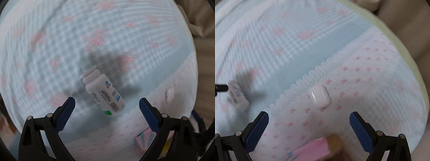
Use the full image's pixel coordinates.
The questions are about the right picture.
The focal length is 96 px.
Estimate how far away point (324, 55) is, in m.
0.252
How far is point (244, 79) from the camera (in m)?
0.261
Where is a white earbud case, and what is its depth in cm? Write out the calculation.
Location: (320, 96)
Endpoints: (316, 85), (324, 108)
Size in pixels = sqrt((324 - 316)**2 + (108 - 85)**2) = 24 px
Physical size ~ 5.9 cm
Distance = focal length * physical size / size in pixels = 96 * 5.9 / 24 = 23.6 cm
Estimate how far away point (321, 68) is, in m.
0.246
